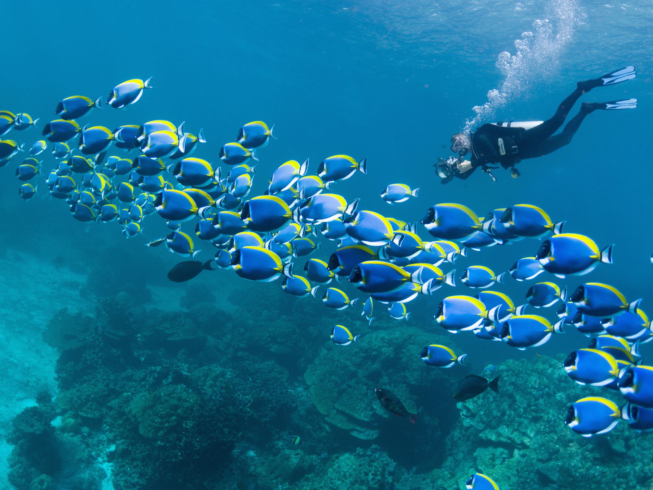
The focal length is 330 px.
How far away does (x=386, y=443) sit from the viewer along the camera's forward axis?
8086 mm

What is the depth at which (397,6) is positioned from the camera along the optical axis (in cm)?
2316

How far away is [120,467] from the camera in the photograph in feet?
20.4

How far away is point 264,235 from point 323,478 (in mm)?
4661

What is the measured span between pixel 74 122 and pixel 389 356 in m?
8.64

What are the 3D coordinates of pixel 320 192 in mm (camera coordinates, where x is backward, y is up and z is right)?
(-4277, 684, -81)

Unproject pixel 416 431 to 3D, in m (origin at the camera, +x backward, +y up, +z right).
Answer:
(-8.02, -4.54, 2.19)

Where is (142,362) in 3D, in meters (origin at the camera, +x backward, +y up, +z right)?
(-9.72, -3.45, -5.41)

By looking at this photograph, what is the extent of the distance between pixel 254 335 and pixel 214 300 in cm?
781

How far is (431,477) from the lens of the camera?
286 inches

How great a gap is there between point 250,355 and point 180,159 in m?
7.82

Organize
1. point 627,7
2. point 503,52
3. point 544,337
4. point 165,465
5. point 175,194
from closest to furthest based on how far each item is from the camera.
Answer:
point 544,337, point 175,194, point 165,465, point 627,7, point 503,52

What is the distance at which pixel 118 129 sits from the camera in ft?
14.4

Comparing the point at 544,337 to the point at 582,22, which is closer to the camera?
the point at 544,337

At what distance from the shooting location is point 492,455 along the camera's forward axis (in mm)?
7371

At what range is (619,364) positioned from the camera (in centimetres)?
307

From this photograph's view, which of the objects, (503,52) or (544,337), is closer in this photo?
(544,337)

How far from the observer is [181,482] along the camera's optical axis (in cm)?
583

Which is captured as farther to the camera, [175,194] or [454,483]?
[454,483]

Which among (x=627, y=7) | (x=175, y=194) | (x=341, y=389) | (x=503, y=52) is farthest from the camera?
(x=503, y=52)

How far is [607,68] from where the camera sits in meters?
23.4

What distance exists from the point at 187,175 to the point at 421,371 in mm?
7645

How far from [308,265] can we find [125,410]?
5.90 metres
